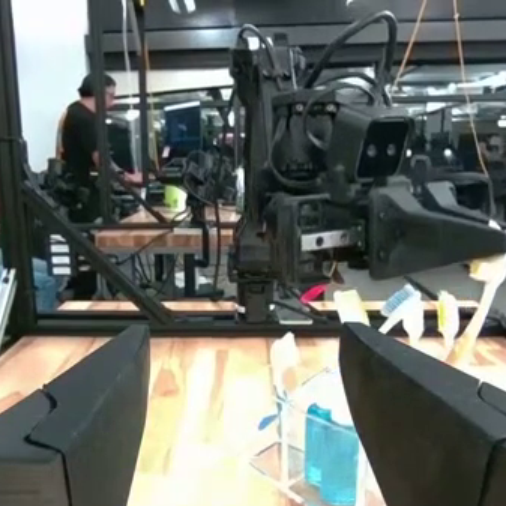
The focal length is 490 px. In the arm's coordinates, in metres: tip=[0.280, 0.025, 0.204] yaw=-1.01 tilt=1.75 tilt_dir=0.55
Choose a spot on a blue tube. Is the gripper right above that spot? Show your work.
Blue tube: at (328, 460)
Going straight down, the gripper lands: below the image
Gap right in the image ~ 0.075 m
Gap up in the image ~ 0.241 m
Image right, in the arm's axes = (cos(yaw), sin(yaw)) = (cos(-1.01), sin(-1.01)) = (0.532, -0.847)
Image up, in the arm's axes = (-sin(yaw), cos(yaw)) = (0.847, 0.532)
Move = gap right * image right + gap up * image up = 0.075 * (0.532, -0.847) + 0.241 * (0.847, 0.532) = (0.244, 0.065) m
Goal = tip + move = (0.280, 0.025) + (0.244, 0.065) = (0.524, 0.090) m
Length of the move = sqrt(0.244**2 + 0.065**2) = 0.253 m
Lined up (within 0.02 m)? 0.253 >= 0.02, so no
